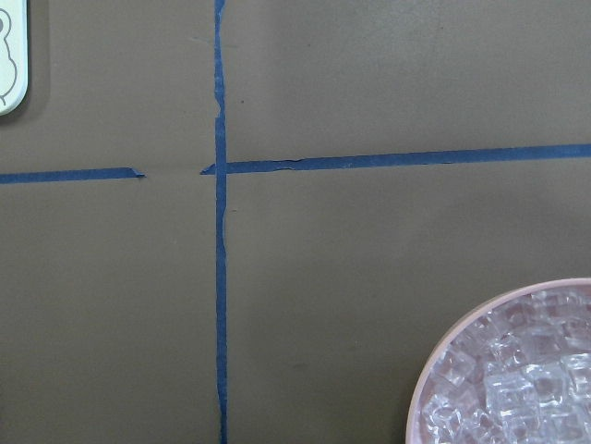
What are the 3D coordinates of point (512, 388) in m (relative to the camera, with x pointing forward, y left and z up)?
(0.273, -0.139, -0.107)

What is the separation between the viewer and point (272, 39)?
37.2 centimetres

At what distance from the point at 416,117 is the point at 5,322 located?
17.14 inches

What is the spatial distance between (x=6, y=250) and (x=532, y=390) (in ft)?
1.544

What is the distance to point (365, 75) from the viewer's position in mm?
356

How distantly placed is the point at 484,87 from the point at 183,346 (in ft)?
1.103

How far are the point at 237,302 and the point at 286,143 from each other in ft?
0.475

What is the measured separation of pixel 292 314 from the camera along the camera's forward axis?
0.366 m

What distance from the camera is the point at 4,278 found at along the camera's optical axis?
42.3 centimetres

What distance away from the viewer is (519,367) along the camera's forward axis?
0.904 ft

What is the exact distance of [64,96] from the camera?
41.1 centimetres

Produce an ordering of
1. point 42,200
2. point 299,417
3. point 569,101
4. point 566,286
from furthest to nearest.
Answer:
point 42,200
point 299,417
point 569,101
point 566,286

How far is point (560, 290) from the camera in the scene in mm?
267

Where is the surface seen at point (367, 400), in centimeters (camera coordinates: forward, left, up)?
(35.3, -5.8, -14.8)

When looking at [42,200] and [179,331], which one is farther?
[42,200]

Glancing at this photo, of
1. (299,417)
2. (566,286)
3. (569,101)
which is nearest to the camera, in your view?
(566,286)

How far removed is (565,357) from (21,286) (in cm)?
46.7

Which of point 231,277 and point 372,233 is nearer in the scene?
point 372,233

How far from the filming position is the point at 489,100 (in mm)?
337

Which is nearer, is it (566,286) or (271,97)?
(566,286)

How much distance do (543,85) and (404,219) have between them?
0.148 metres

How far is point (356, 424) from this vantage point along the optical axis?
1.161 feet

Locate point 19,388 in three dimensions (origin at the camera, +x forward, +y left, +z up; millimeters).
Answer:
(419, 273, -165)
